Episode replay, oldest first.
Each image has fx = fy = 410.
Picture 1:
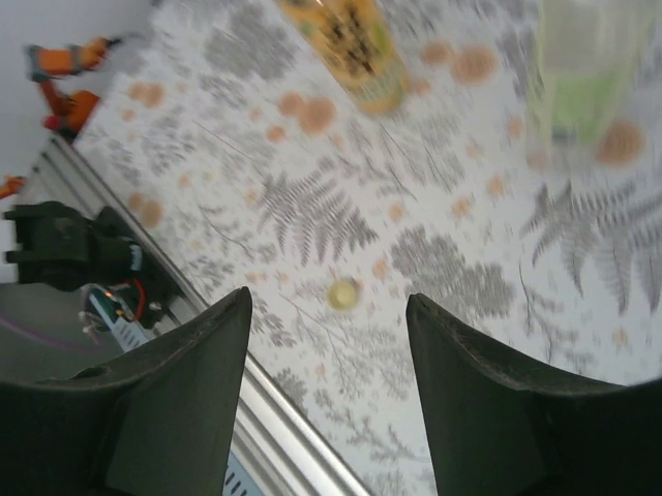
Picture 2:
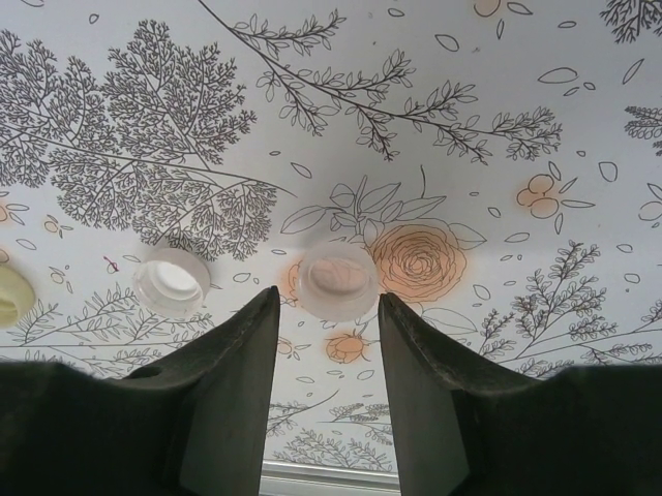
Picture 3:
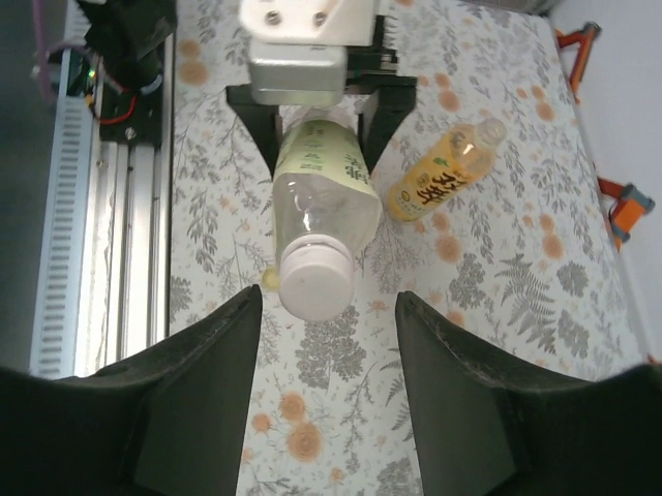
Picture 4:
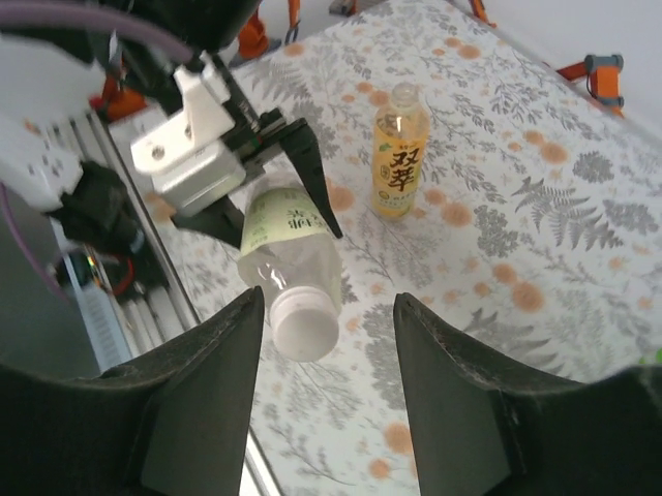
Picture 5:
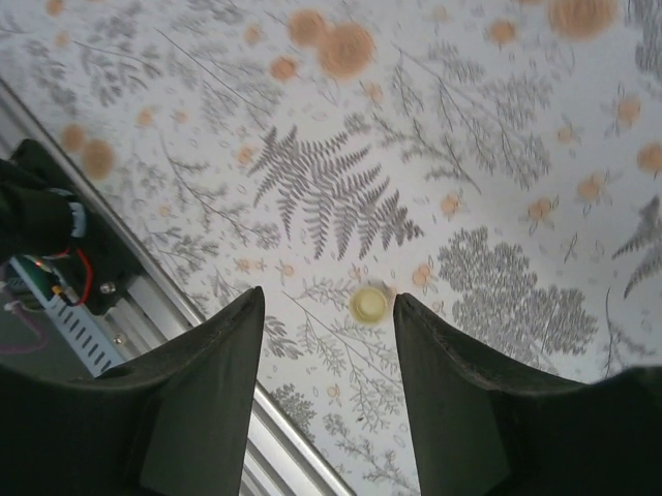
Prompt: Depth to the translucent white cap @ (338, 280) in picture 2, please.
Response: About 17.3 cm.

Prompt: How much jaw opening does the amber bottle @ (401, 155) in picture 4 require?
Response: About 5.8 cm.

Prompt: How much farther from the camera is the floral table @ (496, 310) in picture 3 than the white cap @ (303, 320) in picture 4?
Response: 41.4 cm.

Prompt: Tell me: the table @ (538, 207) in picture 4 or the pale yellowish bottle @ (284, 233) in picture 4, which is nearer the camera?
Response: The pale yellowish bottle.

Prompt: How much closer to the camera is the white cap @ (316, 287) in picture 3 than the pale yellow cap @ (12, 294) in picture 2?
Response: 3.4 cm.

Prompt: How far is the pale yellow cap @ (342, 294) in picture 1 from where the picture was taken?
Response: About 41.6 cm.

